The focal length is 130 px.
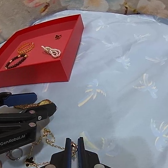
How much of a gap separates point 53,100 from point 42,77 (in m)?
0.057

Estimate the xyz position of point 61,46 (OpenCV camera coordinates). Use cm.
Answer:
(-5.8, -10.1, 33.4)

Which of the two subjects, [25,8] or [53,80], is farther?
[25,8]

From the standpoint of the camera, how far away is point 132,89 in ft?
0.634

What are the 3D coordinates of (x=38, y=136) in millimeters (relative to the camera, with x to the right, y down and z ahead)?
(-60, 68, 155)

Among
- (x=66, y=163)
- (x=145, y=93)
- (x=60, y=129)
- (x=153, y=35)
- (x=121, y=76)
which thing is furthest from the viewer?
(x=153, y=35)

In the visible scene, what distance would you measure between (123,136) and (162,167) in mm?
60

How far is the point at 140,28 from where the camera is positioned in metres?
0.324

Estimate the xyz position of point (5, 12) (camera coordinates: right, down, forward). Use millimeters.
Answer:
(-318, -326, 431)

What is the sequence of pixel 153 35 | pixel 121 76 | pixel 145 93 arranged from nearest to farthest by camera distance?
pixel 145 93, pixel 121 76, pixel 153 35

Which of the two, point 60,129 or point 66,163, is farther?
point 60,129

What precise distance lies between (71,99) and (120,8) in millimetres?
407

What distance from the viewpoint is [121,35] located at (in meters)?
0.324

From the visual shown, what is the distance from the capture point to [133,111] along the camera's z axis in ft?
0.534

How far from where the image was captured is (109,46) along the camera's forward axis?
11.96 inches

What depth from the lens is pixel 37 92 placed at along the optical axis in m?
0.228

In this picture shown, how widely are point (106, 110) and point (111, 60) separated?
12.4cm

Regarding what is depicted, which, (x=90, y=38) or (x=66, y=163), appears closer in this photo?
(x=66, y=163)

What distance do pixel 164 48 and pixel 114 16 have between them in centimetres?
19.6

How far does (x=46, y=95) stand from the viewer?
21.7cm

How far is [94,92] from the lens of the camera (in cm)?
20.3

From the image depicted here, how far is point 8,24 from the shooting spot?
0.478 meters
